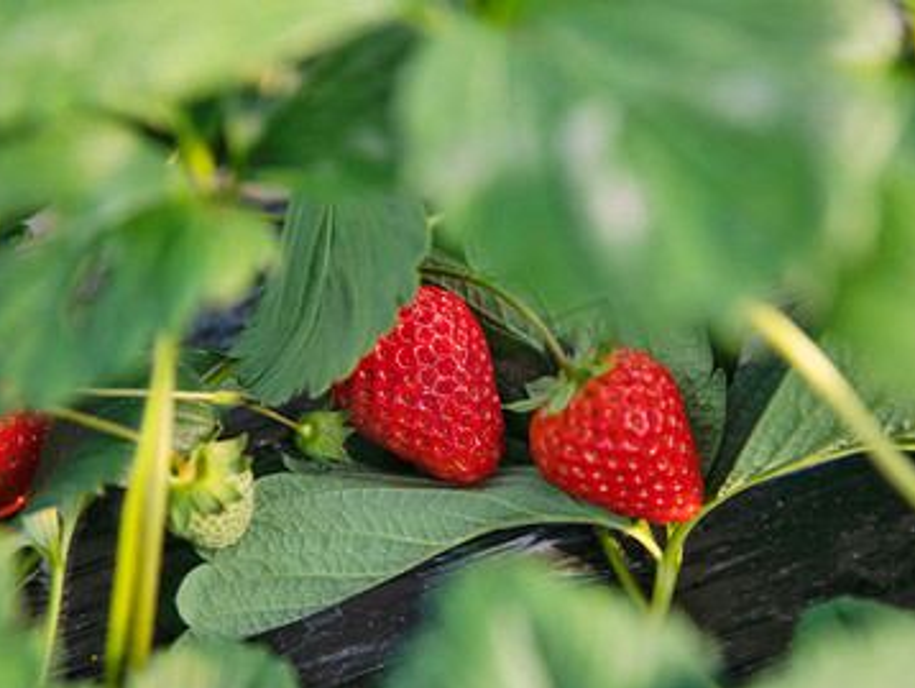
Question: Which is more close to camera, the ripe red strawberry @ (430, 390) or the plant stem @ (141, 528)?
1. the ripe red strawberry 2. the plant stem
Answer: 2. the plant stem

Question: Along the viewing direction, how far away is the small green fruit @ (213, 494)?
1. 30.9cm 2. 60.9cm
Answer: 1. 30.9cm

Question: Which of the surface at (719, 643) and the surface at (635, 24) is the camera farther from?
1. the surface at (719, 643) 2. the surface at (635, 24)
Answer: 1. the surface at (719, 643)

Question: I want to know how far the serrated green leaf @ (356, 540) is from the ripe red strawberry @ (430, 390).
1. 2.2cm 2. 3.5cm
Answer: 2. 3.5cm

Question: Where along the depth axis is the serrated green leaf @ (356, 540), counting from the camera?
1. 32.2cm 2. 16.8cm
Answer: 1. 32.2cm

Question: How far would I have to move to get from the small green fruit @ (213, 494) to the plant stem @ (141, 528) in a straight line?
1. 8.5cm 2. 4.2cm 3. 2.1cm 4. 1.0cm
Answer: 2. 4.2cm

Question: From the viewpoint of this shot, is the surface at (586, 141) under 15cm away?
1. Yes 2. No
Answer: 2. No

